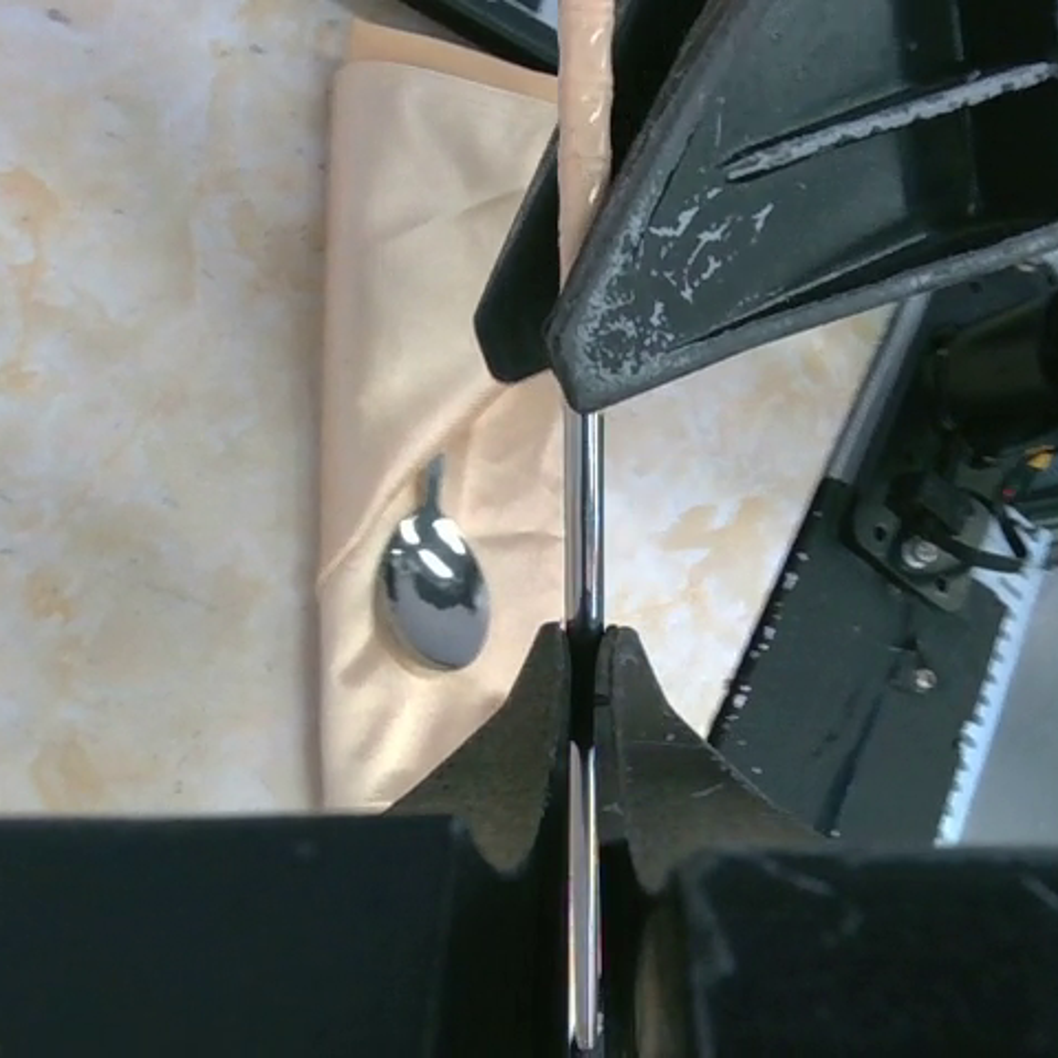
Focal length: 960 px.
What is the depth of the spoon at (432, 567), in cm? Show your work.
Actual span ≈ 3.0 cm
Edges: (380, 585), (472, 554)
Span in pixels = √((472 − 380)² + (585 − 554)²) = 97 px
Depth = focal length × actual span ÷ span in pixels = 960 × 3.0 ÷ 97 = 29.7 cm
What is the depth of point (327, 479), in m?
0.29
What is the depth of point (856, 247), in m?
0.14
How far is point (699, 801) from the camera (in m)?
0.08
